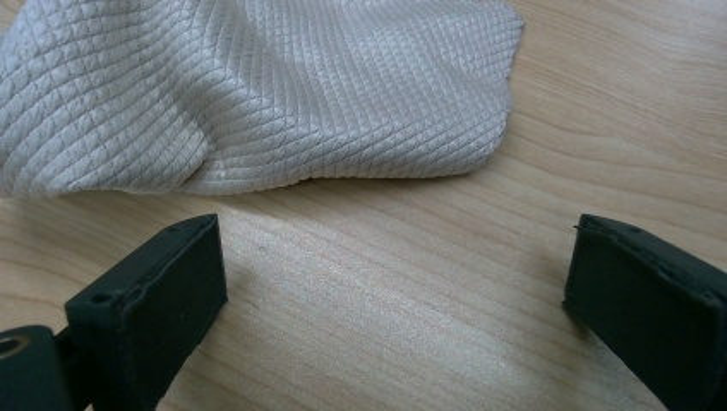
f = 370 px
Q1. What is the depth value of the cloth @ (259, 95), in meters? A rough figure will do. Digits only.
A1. 0.09

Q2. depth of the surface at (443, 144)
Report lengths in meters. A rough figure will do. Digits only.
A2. 0.10

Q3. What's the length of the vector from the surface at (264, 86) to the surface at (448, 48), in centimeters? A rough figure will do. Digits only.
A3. 6

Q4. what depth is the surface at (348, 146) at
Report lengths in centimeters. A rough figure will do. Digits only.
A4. 10

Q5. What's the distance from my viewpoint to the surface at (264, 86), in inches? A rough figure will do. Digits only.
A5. 4

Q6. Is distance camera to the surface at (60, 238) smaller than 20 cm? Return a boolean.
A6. true

